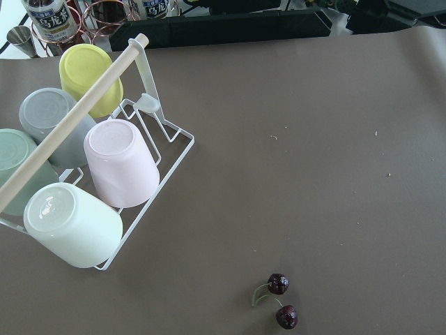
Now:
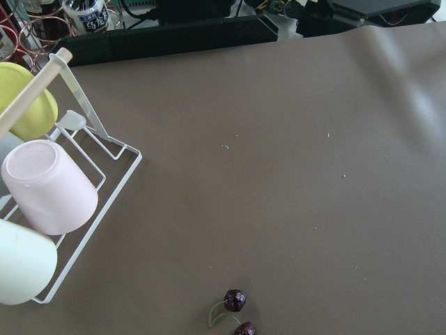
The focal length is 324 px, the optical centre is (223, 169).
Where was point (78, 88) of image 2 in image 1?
[148, 73]
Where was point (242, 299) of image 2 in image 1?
[285, 283]
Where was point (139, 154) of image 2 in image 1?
[192, 139]
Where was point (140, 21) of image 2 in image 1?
[192, 7]
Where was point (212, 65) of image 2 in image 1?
[264, 56]
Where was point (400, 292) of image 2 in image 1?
[437, 292]
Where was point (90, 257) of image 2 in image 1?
[144, 232]
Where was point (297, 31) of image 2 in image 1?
[347, 27]
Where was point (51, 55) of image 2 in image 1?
[130, 40]
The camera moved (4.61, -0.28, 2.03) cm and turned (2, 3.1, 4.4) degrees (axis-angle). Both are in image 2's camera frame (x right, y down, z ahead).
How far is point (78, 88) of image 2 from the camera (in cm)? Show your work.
In image 1: (148, 73)
Lens distortion: small
Corrected for the turn = (148, 73) rotated by (-2, -3.1, -4.4) degrees = (123, 91)
Shift in x = 123 - 78 = 45 px
Pixels from centre = 123 - 223 = -100 px
Depth = (focal length * move right - pixels from centre * move ahead) / shift = (324 * 4.61 - (-100) * 2.03) / 45 = (1493.64 - (-203)) / 45 = 1696.64 / 45 = 37.7 cm
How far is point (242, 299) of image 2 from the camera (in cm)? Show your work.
In image 1: (285, 283)
Lens distortion: small
Corrected for the turn = (285, 283) rotated by (-2, -3.1, -4.4) degrees = (277, 290)
Shift in x = 277 - 242 = 35 px
Pixels from centre = 277 - 223 = 54 px
Depth = (focal length * move right - pixels from centre * move ahead) / shift = (324 * 4.61 - 54 * 2.03) / 35 = (1493.64 - 109.62) / 35 = 1384.02 / 35 = 39.5 cm
